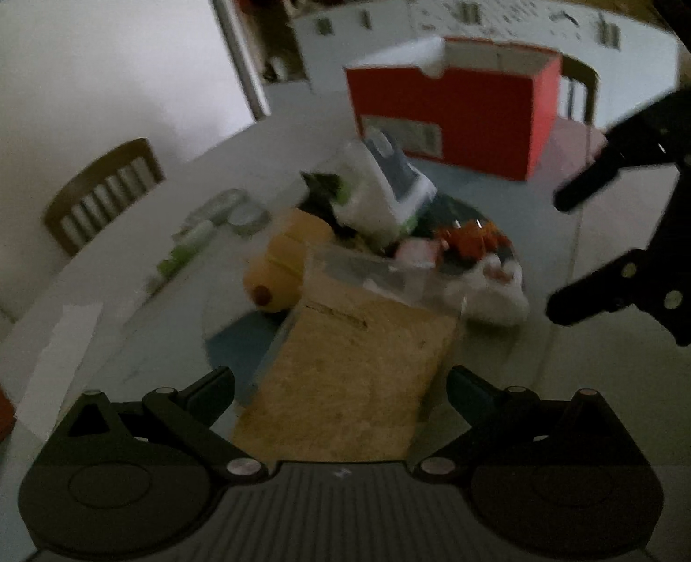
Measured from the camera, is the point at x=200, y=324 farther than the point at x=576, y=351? Yes.
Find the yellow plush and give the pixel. x=279, y=265
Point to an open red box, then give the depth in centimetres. x=450, y=115, 27.0 cm
